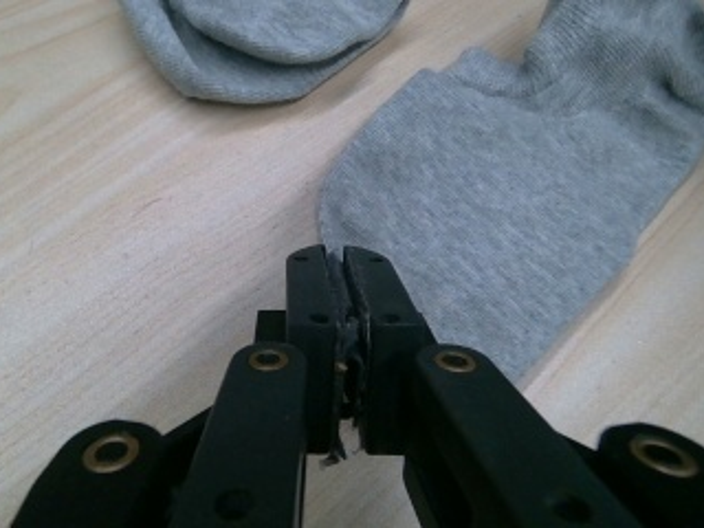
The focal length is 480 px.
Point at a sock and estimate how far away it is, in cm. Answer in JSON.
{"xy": [502, 179], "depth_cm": 13.3}
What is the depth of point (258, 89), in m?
0.14
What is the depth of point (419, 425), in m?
0.07
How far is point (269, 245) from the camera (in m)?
0.13
